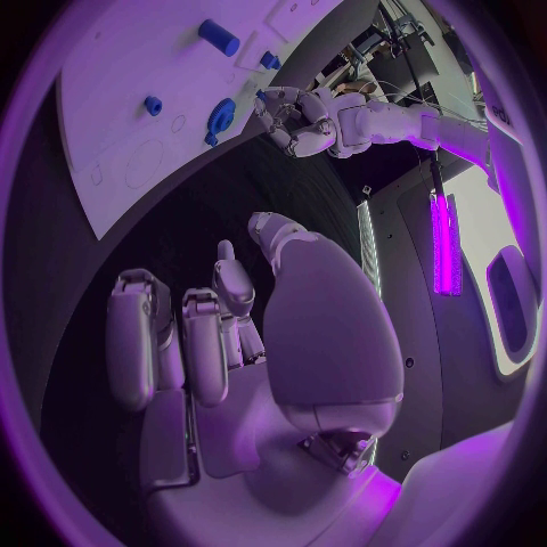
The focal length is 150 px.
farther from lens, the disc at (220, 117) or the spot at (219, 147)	spot at (219, 147)
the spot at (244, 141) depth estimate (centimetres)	49.3
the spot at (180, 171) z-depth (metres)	0.291
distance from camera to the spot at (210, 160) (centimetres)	36.5
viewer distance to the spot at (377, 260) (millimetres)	1993
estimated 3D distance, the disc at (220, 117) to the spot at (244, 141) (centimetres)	34.1
